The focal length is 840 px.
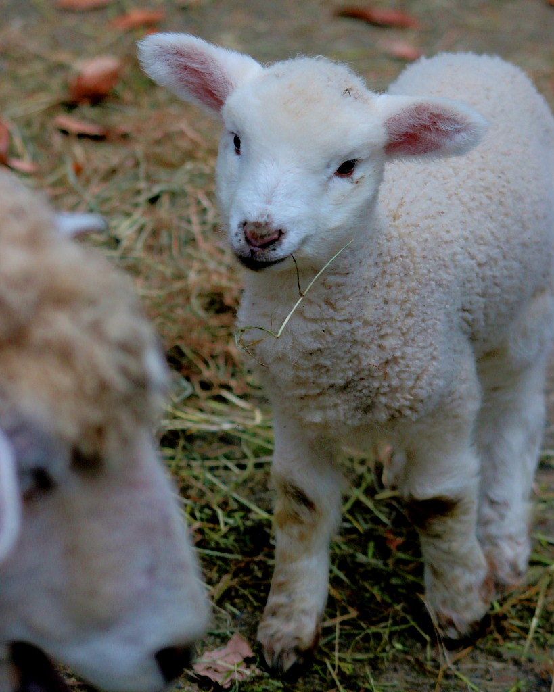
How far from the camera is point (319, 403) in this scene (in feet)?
7.68

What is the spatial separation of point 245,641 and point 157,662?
1360mm

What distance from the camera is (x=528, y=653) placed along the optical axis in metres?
2.72

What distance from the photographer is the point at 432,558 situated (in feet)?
9.03

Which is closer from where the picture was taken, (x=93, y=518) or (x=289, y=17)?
(x=93, y=518)

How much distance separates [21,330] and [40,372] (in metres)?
0.06

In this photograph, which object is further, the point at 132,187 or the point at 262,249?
the point at 132,187

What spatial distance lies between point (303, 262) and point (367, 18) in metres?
4.44

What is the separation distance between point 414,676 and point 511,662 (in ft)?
1.07

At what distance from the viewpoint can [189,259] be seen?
163 inches

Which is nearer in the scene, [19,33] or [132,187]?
[132,187]

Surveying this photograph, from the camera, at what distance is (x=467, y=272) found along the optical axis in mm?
2420

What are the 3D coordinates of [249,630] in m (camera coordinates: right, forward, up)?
(-0.09, 2.77, -0.94)

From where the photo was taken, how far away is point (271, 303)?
92.0 inches

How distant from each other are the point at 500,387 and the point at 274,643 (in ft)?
3.89

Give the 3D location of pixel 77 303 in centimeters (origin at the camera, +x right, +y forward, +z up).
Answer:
(-29, 124, 6)

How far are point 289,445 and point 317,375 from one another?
344 millimetres

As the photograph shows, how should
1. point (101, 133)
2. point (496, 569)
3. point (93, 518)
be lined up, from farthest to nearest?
point (101, 133) > point (496, 569) > point (93, 518)

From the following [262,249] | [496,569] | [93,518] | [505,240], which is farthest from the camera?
[496,569]

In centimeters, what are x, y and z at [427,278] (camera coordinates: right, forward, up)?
(42, 234, 19)

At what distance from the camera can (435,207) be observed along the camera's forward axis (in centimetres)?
244

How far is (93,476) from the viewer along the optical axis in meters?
1.31

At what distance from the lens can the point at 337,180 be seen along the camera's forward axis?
2164 mm
